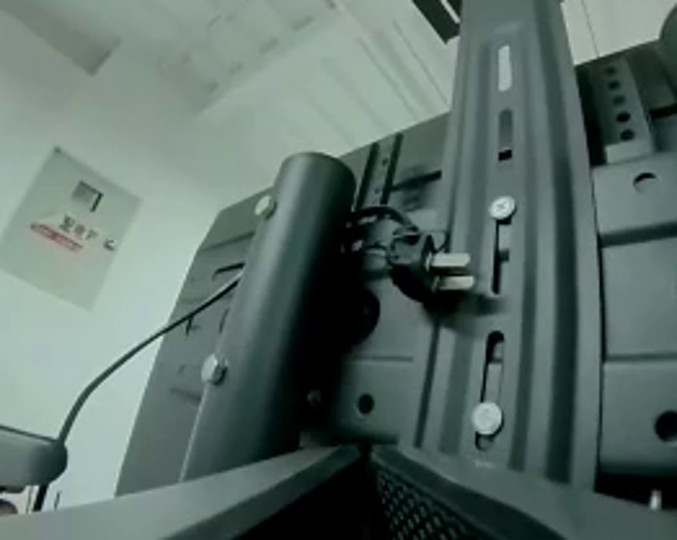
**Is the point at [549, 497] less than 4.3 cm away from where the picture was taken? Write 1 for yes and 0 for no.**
0

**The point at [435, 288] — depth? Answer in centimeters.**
Roughly 15.7 cm from the viewpoint.

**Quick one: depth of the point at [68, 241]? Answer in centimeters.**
Maybe 155.0 cm.

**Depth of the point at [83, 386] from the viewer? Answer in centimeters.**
The camera is 152.8 cm from the point at [83, 386].

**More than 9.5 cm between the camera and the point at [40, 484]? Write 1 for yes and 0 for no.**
1

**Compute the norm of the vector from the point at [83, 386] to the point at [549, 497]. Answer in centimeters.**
That's roughly 192.2 cm.

